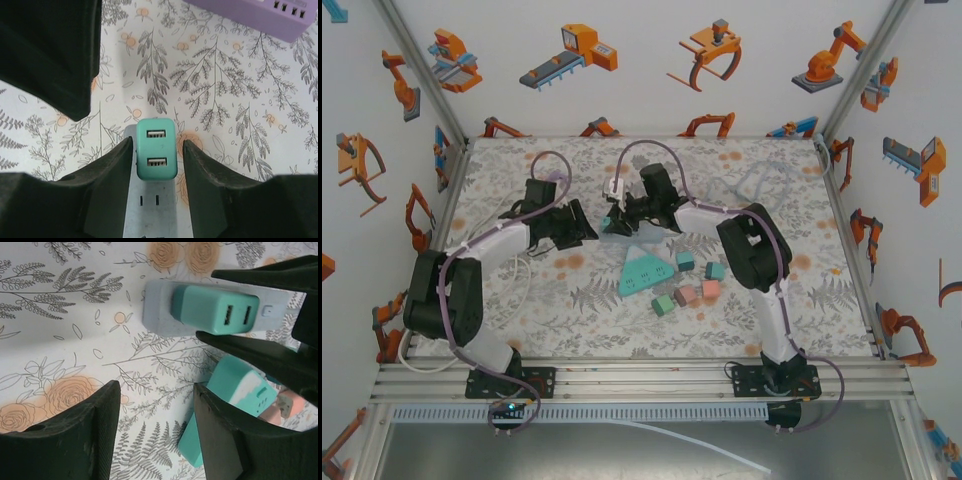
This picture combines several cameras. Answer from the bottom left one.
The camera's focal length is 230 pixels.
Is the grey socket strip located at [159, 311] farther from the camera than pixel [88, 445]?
yes
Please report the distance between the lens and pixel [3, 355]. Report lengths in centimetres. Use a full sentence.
In this image, the depth of pixel [3, 355] is roughly 14.5 centimetres.
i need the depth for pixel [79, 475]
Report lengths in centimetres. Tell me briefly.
The camera depth at pixel [79, 475] is 7.7 centimetres.
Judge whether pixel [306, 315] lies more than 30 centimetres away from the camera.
no
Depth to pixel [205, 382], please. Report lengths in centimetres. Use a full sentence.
Relative to the camera, pixel [205, 382] sits at a depth of 26.9 centimetres.
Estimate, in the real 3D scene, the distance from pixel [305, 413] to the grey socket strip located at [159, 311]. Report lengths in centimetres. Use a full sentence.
The distance of pixel [305, 413] from the grey socket strip located at [159, 311] is about 47.6 centimetres.
